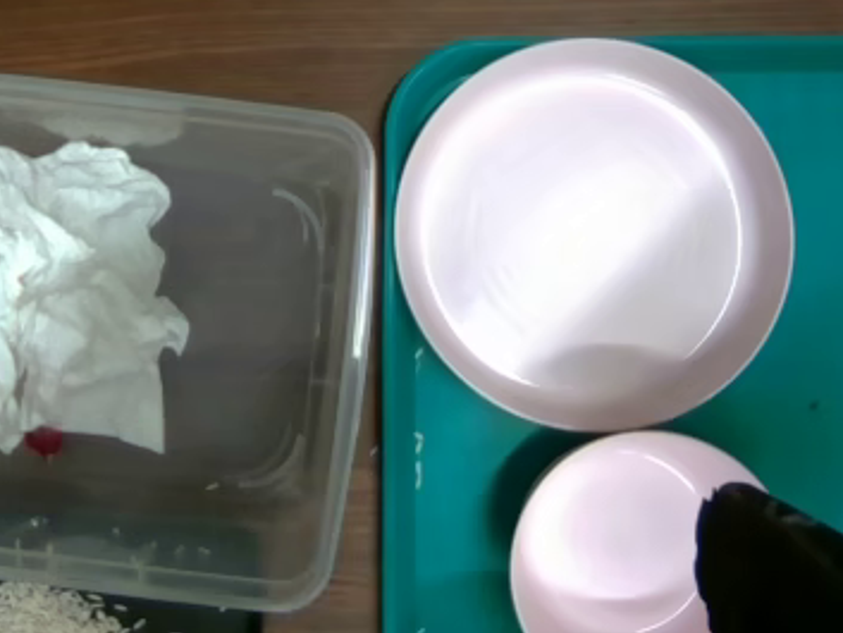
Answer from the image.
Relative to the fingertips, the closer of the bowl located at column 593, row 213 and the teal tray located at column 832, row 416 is the bowl.
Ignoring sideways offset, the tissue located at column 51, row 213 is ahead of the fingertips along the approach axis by 24.7 centimeters.
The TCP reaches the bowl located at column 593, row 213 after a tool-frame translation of 13.0 centimeters to the right, 8.6 centimeters down and 28.1 centimeters forward.
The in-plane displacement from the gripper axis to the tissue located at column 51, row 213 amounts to 12.6 centimeters to the left and 7.1 centimeters down.
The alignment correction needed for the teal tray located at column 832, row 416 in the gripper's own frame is 24.3 centimeters to the right and 17.0 centimeters down.
